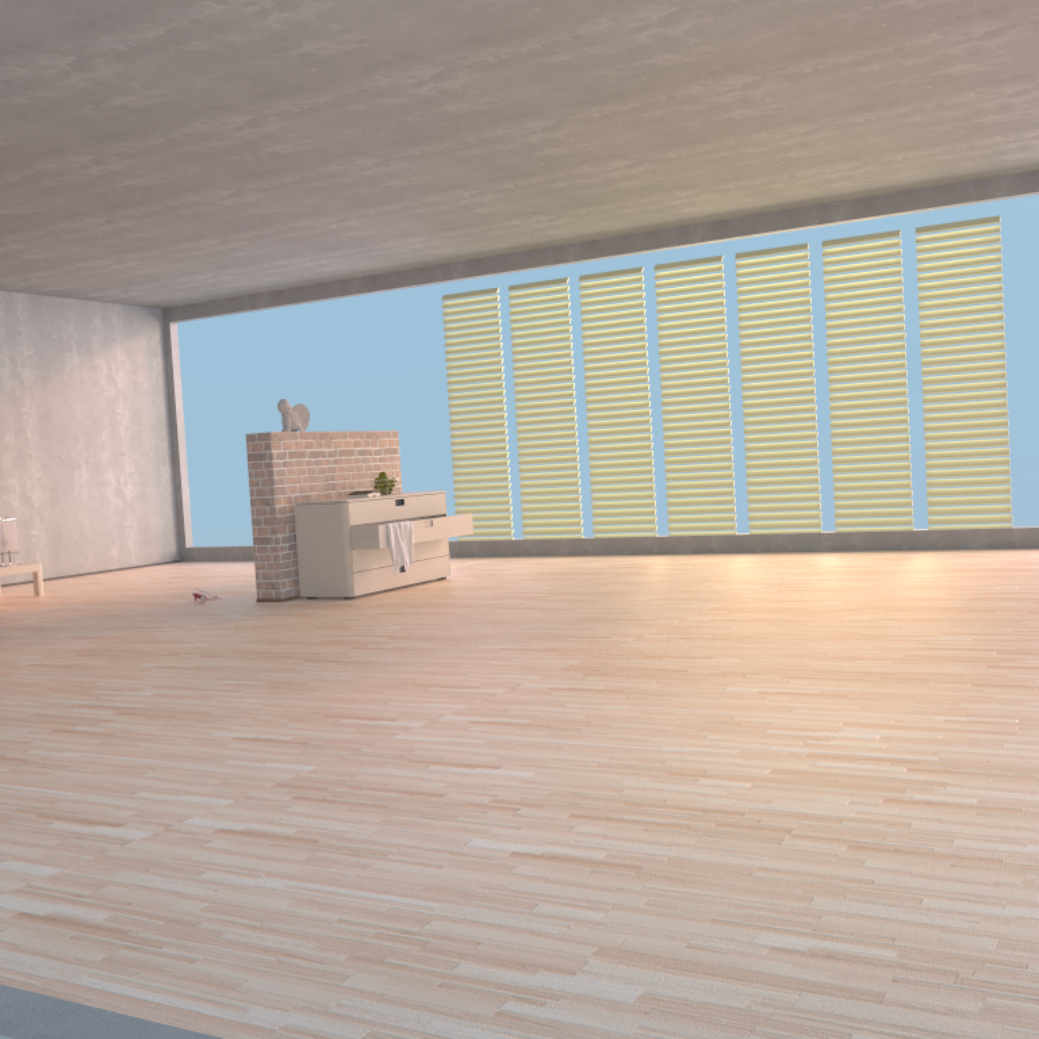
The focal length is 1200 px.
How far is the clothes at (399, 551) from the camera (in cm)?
744.8
